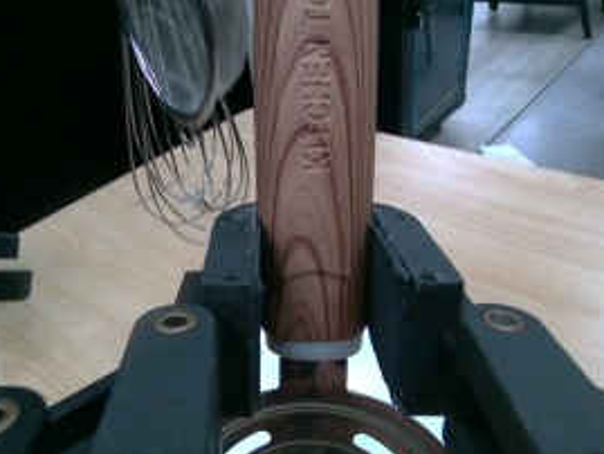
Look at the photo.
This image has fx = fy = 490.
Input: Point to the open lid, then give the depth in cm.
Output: I can't spot any open lid.
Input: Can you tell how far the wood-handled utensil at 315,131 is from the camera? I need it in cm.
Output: 9.1 cm
